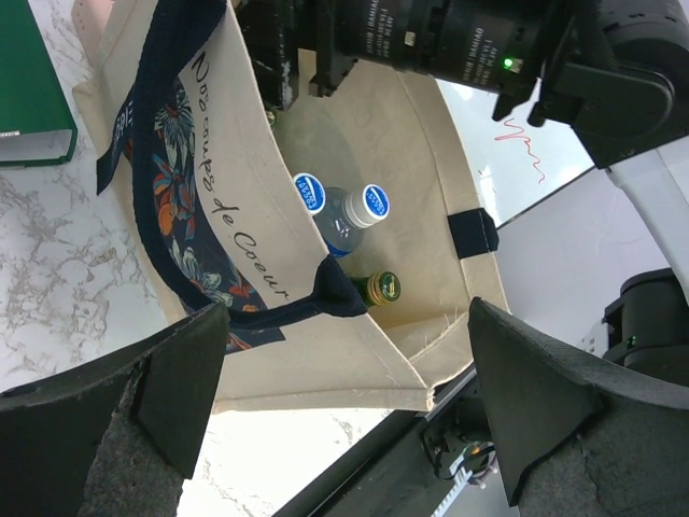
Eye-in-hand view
Input: If you stretched a string from the spot at pixel x=383, y=25 straight to the spot at pixel x=645, y=136, how long would it be (cm)? No need to be exact. Reply in plain English.
Output: Roughly 15 centimeters.
Input: How far away does the spot at pixel x=435, y=495 sit from the point where this was shot (cm)? No need to be exact. Reply in plain English.
Output: The spot at pixel x=435, y=495 sits about 58 centimeters away.
Input: Given the spot at pixel x=234, y=428 and the spot at pixel x=645, y=136, return the one closer to the camera. Reply in plain English.
Output: The spot at pixel x=645, y=136, by the look of it.
Input: Which is the more distant of the spot at pixel x=643, y=99 and the spot at pixel x=500, y=331? Reply in plain English.
Output: The spot at pixel x=643, y=99 sits farther back.
Input: how far away is the spot at pixel x=76, y=86 from the camera in this shot
I need it in cm. No need to be exact. Reply in plain English.
Output: Roughly 39 centimeters from the viewpoint.
Input: What depth would a depth sensor at the camera report for the spot at pixel x=383, y=25 (cm)? No need to be exact. Reply in plain English.
Output: Somewhere near 22 centimeters.
